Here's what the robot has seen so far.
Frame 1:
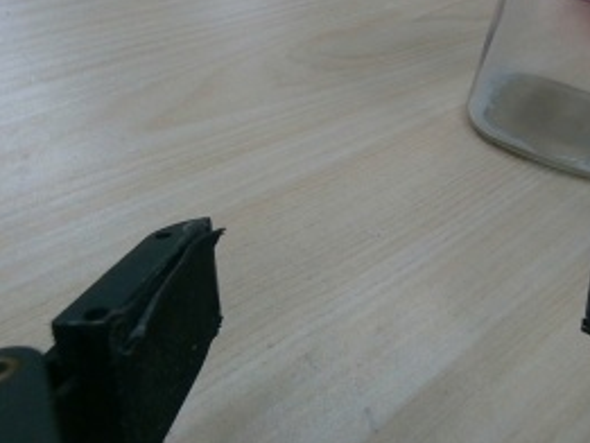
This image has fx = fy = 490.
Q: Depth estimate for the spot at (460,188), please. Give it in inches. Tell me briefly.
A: Estimated at 7.0 inches.
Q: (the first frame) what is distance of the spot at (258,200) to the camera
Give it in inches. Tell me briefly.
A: Depth: 6.9 inches.
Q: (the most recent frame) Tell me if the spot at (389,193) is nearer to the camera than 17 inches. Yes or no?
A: Yes
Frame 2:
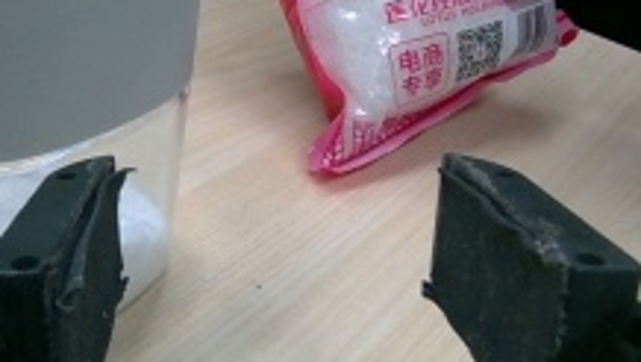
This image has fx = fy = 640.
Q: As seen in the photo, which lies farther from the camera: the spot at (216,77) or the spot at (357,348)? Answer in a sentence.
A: The spot at (216,77) is more distant.
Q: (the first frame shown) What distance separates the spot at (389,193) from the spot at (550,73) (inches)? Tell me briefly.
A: ~3.0 inches
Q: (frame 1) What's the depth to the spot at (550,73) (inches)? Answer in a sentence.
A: The spot at (550,73) sits about 6.7 inches away.
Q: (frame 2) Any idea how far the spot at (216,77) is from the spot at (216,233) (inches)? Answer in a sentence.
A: The distance is about 4.0 inches.
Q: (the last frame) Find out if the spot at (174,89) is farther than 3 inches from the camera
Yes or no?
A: Yes
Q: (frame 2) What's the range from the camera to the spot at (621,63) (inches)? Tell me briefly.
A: Close to 15.5 inches.
